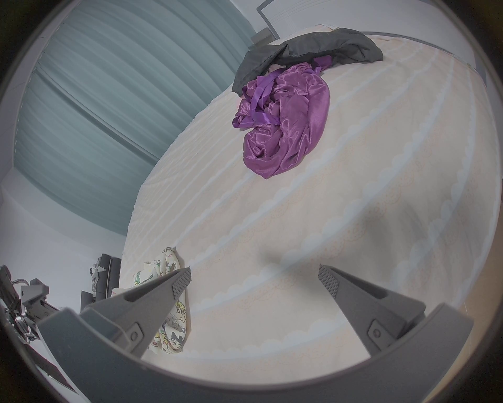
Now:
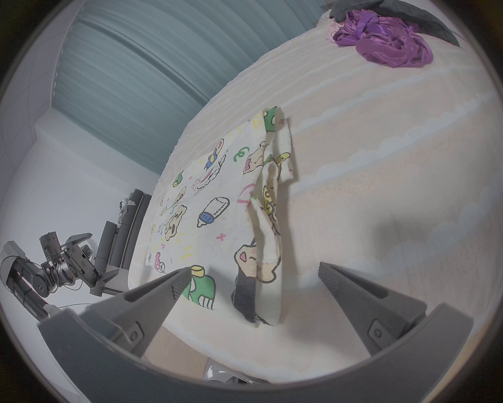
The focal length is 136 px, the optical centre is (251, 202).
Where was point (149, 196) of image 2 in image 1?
[118, 259]
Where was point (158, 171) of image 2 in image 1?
[121, 232]
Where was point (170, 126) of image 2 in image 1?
[125, 187]
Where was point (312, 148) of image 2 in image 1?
[199, 285]
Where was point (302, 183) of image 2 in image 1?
[196, 309]
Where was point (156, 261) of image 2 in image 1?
hidden
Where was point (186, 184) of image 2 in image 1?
hidden
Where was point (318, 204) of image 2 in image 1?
[201, 323]
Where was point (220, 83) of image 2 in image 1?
[165, 141]
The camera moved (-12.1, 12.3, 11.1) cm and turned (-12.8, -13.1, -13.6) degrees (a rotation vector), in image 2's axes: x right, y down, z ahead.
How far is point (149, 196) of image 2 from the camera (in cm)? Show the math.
Same point in image 1: (118, 259)
Lens distortion: too large to triangulate
Estimated depth ≈ 190.9 cm
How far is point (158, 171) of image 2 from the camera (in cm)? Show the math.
Same point in image 1: (121, 232)
Lens distortion: too large to triangulate
Estimated depth ≈ 205.7 cm
